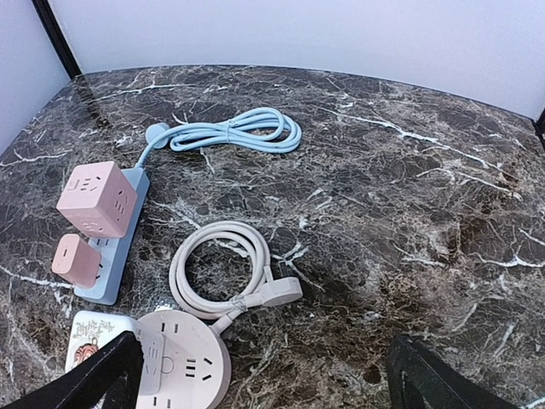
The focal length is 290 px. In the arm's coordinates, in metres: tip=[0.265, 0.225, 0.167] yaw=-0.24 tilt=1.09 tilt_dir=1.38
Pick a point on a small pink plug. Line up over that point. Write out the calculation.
Small pink plug: pixel (77, 262)
Where the gripper would land: (283, 376)
Offset right in the picture ≈ -0.188 m
Offset up in the picture ≈ 0.083 m
Picture right, in the arm's axes = (cos(yaw), sin(yaw)) = (cos(-0.24), sin(-0.24)) = (0.971, -0.238)
Picture up, in the arm's axes = (-sin(yaw), cos(yaw)) = (0.238, 0.971)
Move = offset right · picture right + offset up · picture up = -0.188 · (0.971, -0.238) + 0.083 · (0.238, 0.971) = (-0.163, 0.125) m
Goal = tip + move = (0.265, 0.225) + (-0.163, 0.125) = (0.102, 0.350) m
Length of the move = √((-0.163)² + 0.125²) = 0.205 m
Lined up already (within 0.02 m)? 0.205 ≥ 0.02, so no
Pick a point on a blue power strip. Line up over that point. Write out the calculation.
Blue power strip: pixel (112, 249)
Where the gripper would land: (283, 376)
Offset right in the picture ≈ -0.176 m
Offset up in the picture ≈ 0.115 m
Picture right, in the arm's axes = (cos(yaw), sin(yaw)) = (cos(-0.24), sin(-0.24)) = (0.971, -0.238)
Picture up, in the arm's axes = (-sin(yaw), cos(yaw)) = (0.238, 0.971)
Move = offset right · picture right + offset up · picture up = -0.176 · (0.971, -0.238) + 0.115 · (0.238, 0.971) = (-0.144, 0.154) m
Goal = tip + move = (0.265, 0.225) + (-0.144, 0.154) = (0.121, 0.379) m
Length of the move = √((-0.144)² + 0.154²) = 0.211 m
Lined up already (within 0.02 m)? 0.211 ≥ 0.02, so no
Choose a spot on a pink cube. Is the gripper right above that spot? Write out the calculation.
Pink cube: pixel (97, 200)
Where the gripper would land: (283, 376)
Offset right in the picture ≈ -0.166 m
Offset up in the picture ≈ 0.134 m
Picture right, in the arm's axes = (cos(yaw), sin(yaw)) = (cos(-0.24), sin(-0.24)) = (0.971, -0.238)
Picture up, in the arm's axes = (-sin(yaw), cos(yaw)) = (0.238, 0.971)
Move = offset right · picture right + offset up · picture up = -0.166 · (0.971, -0.238) + 0.134 · (0.238, 0.971) = (-0.129, 0.170) m
Goal = tip + move = (0.265, 0.225) + (-0.129, 0.170) = (0.136, 0.395) m
Length of the move = √((-0.129)² + 0.170²) = 0.213 m
Lined up (within 0.02 m)? 0.213 ≥ 0.02, so no
